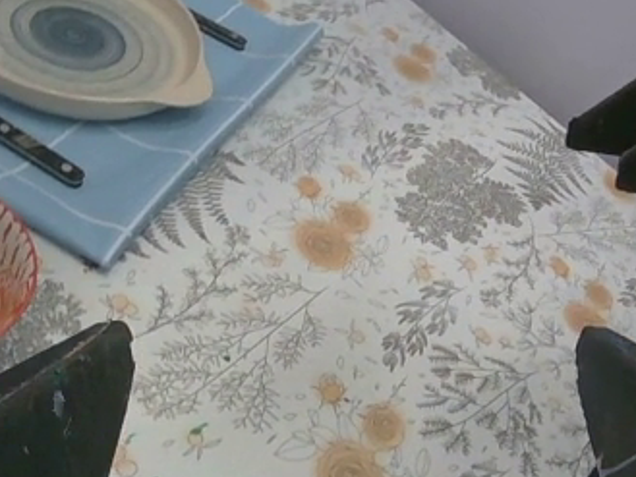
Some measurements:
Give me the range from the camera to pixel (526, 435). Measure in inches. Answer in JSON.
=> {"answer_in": 19.1}
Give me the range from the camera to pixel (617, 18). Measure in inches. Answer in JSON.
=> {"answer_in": 29.6}
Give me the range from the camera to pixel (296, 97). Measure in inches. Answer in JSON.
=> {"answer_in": 25.1}
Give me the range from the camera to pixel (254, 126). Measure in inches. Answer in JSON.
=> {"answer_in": 23.3}
